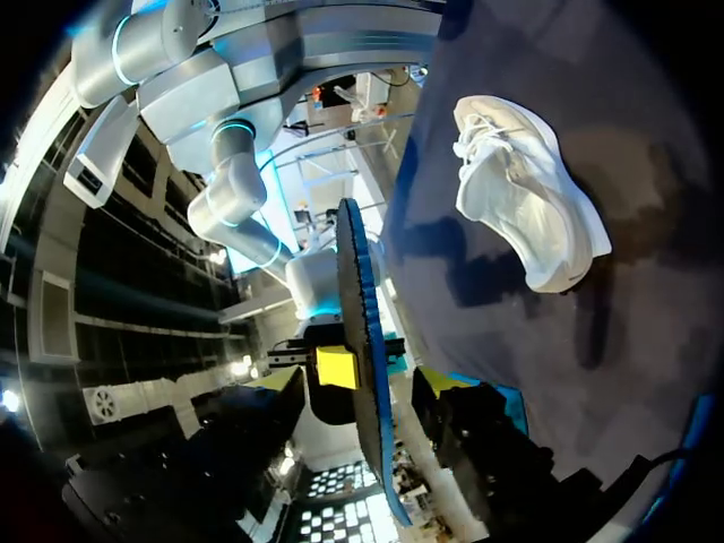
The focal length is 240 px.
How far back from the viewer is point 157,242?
4314 mm

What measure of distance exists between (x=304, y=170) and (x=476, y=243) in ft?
10.564

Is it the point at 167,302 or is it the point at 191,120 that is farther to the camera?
the point at 167,302

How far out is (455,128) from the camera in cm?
35.2

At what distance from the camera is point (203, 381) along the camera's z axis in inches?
187.07

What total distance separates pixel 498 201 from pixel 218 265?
315.03 inches

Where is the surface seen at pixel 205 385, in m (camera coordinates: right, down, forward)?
(-3.990, 2.789, 4.779)

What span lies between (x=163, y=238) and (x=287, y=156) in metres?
4.421

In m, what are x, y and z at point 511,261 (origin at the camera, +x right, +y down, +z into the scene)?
(0.257, -0.026, 0.346)

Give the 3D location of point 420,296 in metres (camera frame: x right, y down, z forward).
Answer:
(0.213, 0.070, 0.827)

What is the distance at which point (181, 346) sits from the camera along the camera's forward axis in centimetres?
447.9

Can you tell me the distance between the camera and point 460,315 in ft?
1.890

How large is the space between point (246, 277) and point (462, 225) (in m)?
7.345

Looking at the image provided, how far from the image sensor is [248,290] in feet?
22.269

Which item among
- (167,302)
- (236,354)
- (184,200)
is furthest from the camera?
(236,354)

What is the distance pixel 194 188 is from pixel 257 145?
300.76 inches

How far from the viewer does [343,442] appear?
22.199 ft

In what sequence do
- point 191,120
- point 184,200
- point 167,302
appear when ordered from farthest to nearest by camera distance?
point 184,200, point 167,302, point 191,120

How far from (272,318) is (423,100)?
731.9 cm

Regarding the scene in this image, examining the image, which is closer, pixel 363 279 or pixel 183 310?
pixel 363 279

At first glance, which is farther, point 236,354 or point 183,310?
point 236,354

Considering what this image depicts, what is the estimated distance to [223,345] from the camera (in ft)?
20.087

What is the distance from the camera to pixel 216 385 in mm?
5202
